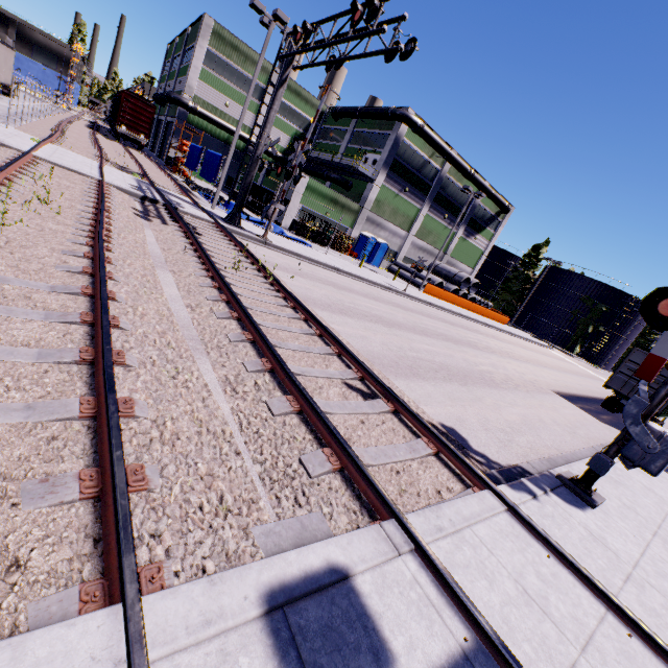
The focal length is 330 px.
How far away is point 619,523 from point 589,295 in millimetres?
62547

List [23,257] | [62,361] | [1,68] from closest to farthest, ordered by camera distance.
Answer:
[62,361] < [23,257] < [1,68]

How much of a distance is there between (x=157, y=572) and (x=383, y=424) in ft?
12.8

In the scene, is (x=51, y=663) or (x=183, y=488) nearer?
(x=51, y=663)

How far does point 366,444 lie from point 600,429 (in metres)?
13.2

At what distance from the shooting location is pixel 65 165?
12.2m

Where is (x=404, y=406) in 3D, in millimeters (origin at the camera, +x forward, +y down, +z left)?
(5957, 1294, -1257)

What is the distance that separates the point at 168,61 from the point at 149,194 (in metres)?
51.0

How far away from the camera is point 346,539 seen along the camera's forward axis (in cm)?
293

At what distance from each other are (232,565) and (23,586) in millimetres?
1202

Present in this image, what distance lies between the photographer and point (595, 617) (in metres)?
3.44

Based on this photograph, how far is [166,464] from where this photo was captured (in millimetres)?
2984

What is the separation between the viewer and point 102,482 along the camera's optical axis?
2543 millimetres

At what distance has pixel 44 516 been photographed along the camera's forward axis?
7.31 feet

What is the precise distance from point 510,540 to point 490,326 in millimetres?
33030

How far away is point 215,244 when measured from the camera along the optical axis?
12.2 meters

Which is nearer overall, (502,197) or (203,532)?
(203,532)

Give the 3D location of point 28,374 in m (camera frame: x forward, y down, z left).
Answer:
(3.27, 0.39, 2.98)

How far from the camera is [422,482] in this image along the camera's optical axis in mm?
4508

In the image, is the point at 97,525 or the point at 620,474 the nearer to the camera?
the point at 97,525

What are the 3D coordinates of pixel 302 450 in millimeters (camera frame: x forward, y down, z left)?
(4039, 1407, 385)

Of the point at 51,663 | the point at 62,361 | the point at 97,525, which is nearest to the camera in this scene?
the point at 51,663

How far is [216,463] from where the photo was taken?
334 centimetres
